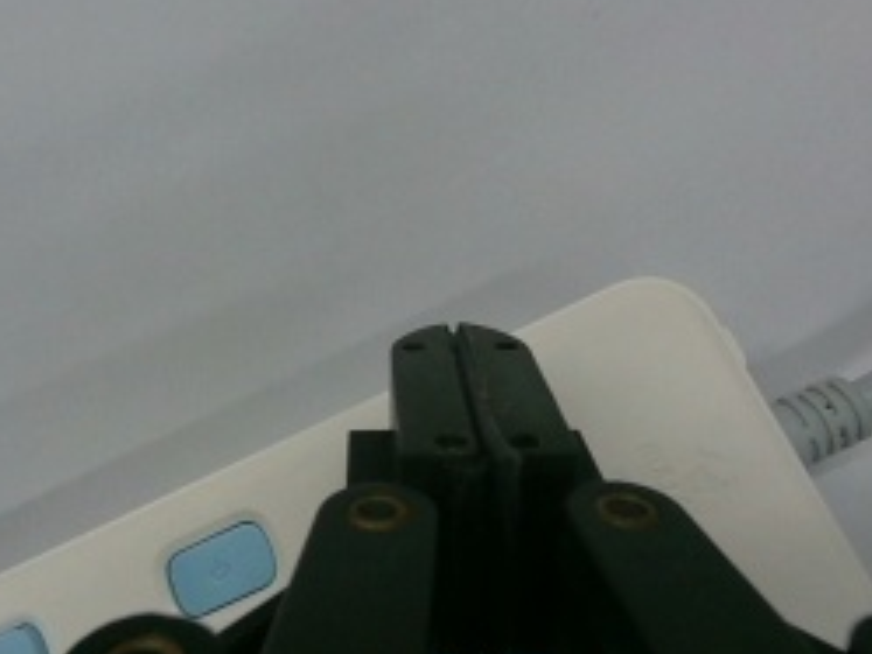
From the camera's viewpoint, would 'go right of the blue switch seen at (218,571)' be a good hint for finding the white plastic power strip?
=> Yes
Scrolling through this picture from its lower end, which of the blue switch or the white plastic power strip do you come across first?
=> The blue switch
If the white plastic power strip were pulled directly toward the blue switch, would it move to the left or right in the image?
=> Left
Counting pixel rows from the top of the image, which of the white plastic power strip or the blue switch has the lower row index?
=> The white plastic power strip
